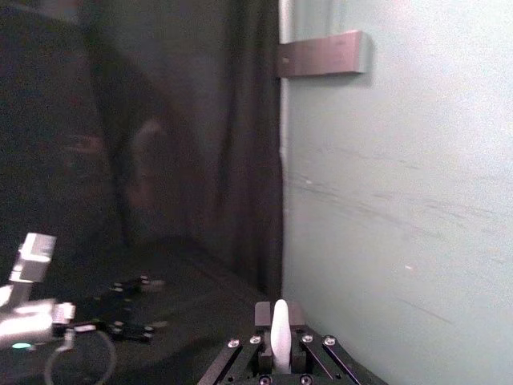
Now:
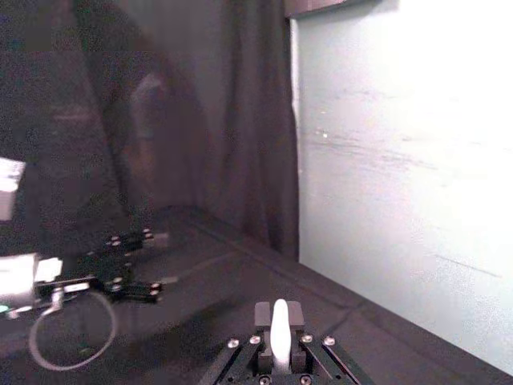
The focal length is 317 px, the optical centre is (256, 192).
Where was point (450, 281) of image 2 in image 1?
[411, 323]
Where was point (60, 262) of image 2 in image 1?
[73, 307]
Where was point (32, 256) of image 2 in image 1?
[51, 301]
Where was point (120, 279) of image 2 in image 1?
[121, 323]
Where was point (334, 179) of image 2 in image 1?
[315, 221]
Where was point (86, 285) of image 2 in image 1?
[93, 327]
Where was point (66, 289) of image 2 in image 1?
[76, 329]
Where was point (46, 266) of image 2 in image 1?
[61, 310]
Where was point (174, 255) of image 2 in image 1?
[166, 290]
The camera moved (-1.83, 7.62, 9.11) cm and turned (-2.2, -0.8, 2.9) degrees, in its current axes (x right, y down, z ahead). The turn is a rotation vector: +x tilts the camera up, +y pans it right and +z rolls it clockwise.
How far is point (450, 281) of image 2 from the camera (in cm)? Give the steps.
Match in image 1: (411, 323)
Lens distortion: small
Corrected for the turn = (411, 323) rotated by (2.2, 0.8, -2.9) degrees = (420, 302)
Shift in x = 420 - 450 = -30 px
Pixels from centre = 420 - 256 = 164 px
Depth = (focal length * move right - pixels from centre * move ahead) / shift = (317 * (-1.83) - 164 * 9.11) / (-30) = (-580.11 - 1494.04) / (-30) = -2074.15 / (-30) = 69.1 cm
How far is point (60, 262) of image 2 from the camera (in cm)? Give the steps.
Match in image 1: (73, 307)
Lens distortion: small
Corrected for the turn = (73, 307) rotated by (2.2, 0.8, -2.9) degrees = (87, 301)
Shift in y = 301 - 262 = 39 px
Pixels from centre = 301 - 192 = 109 px
Depth = (focal length * move down - pixels from centre * move ahead) / shift = (317 * 7.62 - 109 * 9.11) / 39 = (2415.54 - 992.99) / 39 = 1422.55 / 39 = 36.5 cm
